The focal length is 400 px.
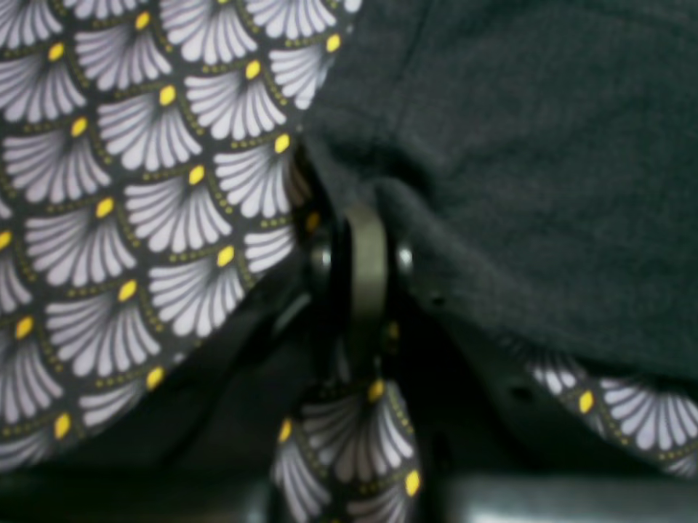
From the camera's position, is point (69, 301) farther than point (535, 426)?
Yes

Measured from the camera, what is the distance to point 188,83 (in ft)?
0.411

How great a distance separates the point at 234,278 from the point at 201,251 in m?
0.013

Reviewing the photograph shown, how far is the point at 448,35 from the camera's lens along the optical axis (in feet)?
0.436

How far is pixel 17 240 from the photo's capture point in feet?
0.373

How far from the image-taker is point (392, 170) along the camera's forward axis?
120 millimetres

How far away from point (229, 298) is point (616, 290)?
0.118 m

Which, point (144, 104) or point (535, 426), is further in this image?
point (144, 104)

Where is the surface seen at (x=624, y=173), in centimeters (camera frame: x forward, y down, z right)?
(12.8, -2.9, 9.0)

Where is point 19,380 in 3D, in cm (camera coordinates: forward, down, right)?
(10.8, 3.3, -9.1)

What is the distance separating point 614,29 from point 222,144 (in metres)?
0.140

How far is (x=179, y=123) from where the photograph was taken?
0.123 meters

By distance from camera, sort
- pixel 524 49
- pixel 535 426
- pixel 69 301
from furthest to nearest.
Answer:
pixel 524 49
pixel 69 301
pixel 535 426

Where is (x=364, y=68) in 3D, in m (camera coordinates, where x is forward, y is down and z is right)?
(0.130, -0.063, 0.005)

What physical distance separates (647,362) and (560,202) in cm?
5.5

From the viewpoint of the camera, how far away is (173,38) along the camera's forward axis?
0.417ft

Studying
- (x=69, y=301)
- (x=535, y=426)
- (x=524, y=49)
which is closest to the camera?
(x=535, y=426)

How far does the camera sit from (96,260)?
0.376ft

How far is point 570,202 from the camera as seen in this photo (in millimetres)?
126

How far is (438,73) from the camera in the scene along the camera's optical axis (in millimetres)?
131

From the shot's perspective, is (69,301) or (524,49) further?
(524,49)

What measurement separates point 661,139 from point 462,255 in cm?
8.4

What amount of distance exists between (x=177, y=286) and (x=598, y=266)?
128 millimetres
